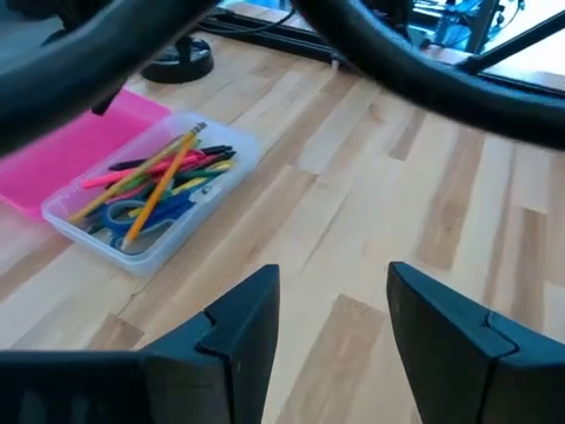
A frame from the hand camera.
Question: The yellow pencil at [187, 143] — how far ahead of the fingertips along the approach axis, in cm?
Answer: 35

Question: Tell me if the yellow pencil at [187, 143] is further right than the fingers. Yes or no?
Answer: No.

